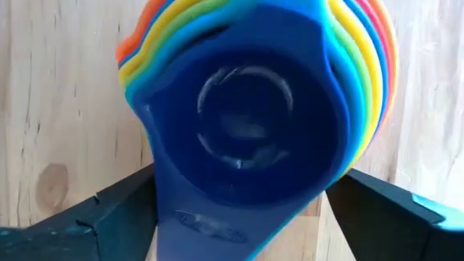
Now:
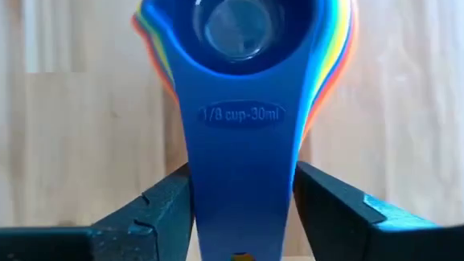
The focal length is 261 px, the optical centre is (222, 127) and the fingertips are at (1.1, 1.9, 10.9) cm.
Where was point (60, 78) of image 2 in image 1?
out of view
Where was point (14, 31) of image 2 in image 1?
out of view
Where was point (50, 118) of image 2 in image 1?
[41, 44]
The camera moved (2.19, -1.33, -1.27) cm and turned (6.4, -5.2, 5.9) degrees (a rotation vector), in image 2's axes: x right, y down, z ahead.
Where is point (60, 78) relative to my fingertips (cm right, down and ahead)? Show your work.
Same point in image 1: out of view, so can't triangulate
Depth ≈ 16.2 cm
Right of the camera ≈ -10.2 cm
Down from the camera ≈ -3.1 cm
From the fingertips = (right, down, depth) - fingertips = (-10.2, -3.1, 16.2) - (1.1, 1.9, 10.9) = (-11.3, -5.0, 5.3) cm
Would closing now pinch that exact spot? no
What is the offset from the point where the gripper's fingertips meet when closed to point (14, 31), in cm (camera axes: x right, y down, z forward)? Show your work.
Same point in image 1: out of view, so can't triangulate
Depth ≈ 16.4 cm
Right of the camera = (x - centre x) · depth / focal length = (14 - 222) · 16.4 / 261 = -13.1 cm
Down from the camera = (y - centre y) · depth / focal length = (31 - 127) · 16.4 / 261 = -6.0 cm
From the fingertips = (right, down, depth) - fingertips = (-13.1, -6.0, 16.4) - (1.1, 1.9, 10.9) = (-14.2, -7.9, 5.5) cm
Would closing now pinch that exact spot? no
